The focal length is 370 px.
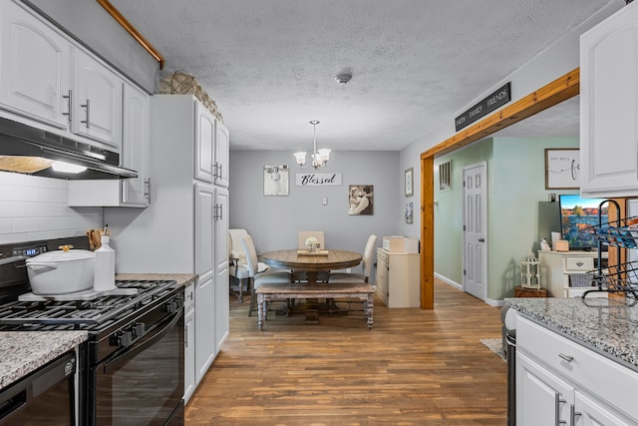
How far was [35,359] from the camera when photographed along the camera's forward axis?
3.41 ft

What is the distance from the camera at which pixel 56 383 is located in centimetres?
114

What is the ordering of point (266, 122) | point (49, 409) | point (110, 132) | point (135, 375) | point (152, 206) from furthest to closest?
point (266, 122)
point (152, 206)
point (110, 132)
point (135, 375)
point (49, 409)

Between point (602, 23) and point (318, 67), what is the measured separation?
177cm

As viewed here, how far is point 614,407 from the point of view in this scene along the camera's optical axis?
111cm

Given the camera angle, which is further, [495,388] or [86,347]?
[495,388]

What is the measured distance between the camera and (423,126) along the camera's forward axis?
15.3 ft

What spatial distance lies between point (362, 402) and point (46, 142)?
7.47 ft

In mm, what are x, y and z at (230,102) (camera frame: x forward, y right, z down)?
(3670, -879, -1102)

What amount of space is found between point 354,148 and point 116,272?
173 inches

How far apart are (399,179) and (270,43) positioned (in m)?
4.37

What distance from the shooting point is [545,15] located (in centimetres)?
207

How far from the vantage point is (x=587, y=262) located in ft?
14.8

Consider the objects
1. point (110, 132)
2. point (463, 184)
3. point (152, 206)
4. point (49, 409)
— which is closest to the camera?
point (49, 409)

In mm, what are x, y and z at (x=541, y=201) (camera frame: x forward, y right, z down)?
(5047, 3052, -164)

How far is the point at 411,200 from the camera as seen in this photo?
5.65m

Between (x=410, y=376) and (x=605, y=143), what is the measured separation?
6.81ft

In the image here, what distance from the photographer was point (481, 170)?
17.4 ft

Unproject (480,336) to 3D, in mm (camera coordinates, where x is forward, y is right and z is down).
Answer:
(3727, 1639, 1250)

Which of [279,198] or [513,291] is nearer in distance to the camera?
[513,291]

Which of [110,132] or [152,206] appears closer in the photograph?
[110,132]

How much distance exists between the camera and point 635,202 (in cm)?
254

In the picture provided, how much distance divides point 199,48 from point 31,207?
1406mm
